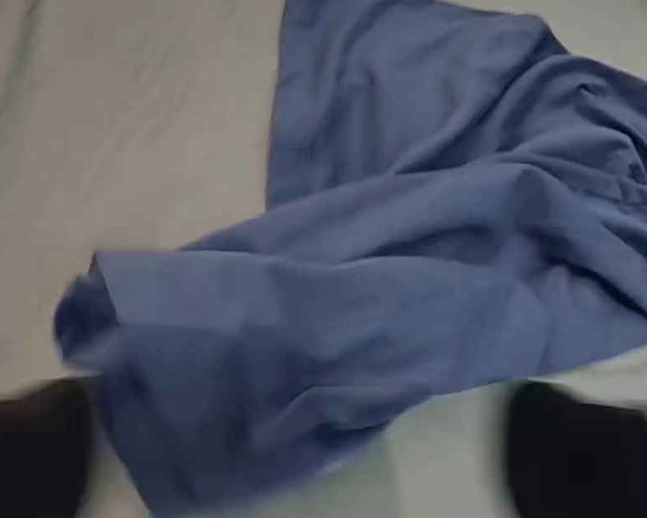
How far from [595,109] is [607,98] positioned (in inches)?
1.44

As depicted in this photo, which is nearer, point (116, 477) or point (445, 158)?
point (116, 477)

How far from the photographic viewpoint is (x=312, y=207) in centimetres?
18.3

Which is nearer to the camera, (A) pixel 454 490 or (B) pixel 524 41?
(A) pixel 454 490

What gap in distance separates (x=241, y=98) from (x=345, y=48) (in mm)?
80

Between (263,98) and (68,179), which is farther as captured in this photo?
(263,98)

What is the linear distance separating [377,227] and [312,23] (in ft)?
0.578

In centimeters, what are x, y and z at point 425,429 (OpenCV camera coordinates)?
(4.2, 7.2, 18.8)

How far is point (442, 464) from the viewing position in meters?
0.182

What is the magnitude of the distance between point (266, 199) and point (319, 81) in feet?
0.285

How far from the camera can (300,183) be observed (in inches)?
8.68

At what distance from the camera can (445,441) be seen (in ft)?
0.616

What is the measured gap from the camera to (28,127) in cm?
18.6

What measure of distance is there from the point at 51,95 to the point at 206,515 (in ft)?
0.654

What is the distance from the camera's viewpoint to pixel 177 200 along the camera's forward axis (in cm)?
19.8

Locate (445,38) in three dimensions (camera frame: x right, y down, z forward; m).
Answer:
(0.086, -0.148, 0.292)

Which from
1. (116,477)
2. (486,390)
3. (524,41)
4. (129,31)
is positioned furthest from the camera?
(524,41)

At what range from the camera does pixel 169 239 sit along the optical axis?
189 millimetres

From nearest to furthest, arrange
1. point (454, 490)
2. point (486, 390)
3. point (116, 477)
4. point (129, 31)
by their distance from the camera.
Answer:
point (116, 477)
point (454, 490)
point (486, 390)
point (129, 31)

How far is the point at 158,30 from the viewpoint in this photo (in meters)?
0.241

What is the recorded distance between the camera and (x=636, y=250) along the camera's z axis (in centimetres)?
24.7

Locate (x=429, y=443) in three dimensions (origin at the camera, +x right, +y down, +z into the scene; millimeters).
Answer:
(43, 77, 185)

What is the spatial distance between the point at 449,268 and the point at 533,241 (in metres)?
0.083
